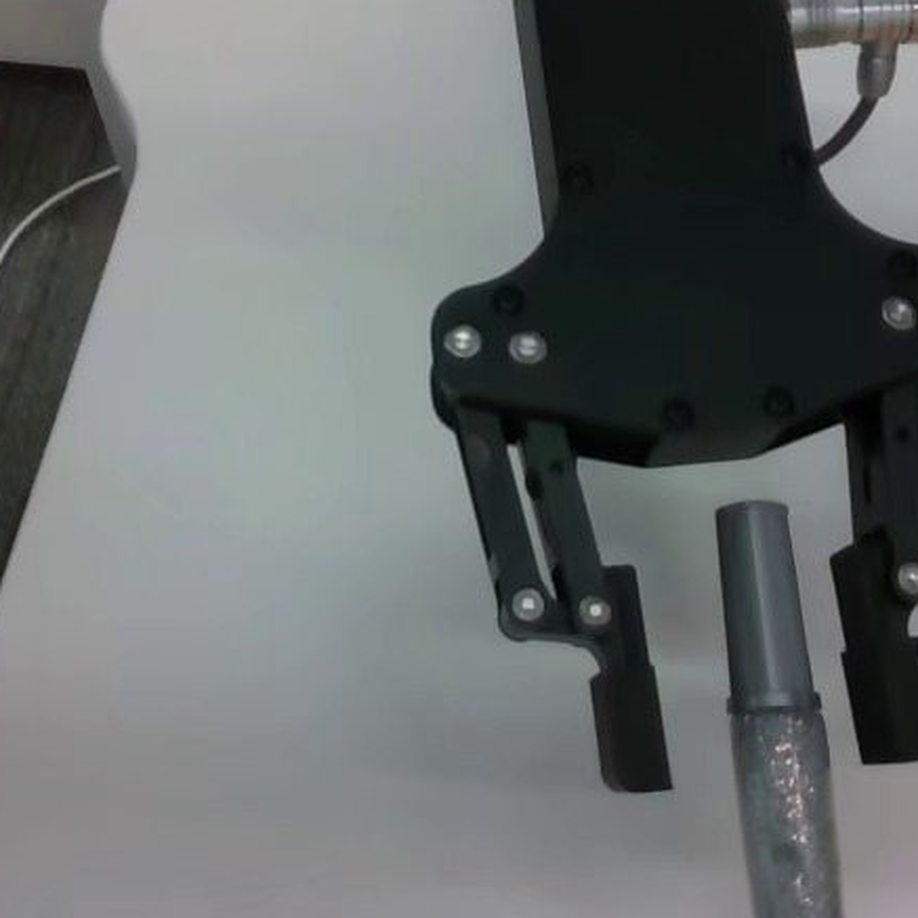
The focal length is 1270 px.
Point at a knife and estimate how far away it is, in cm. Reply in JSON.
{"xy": [761, 606], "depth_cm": 19.1}
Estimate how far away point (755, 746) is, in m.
0.19
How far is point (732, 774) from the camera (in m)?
0.27
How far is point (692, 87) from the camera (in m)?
0.20
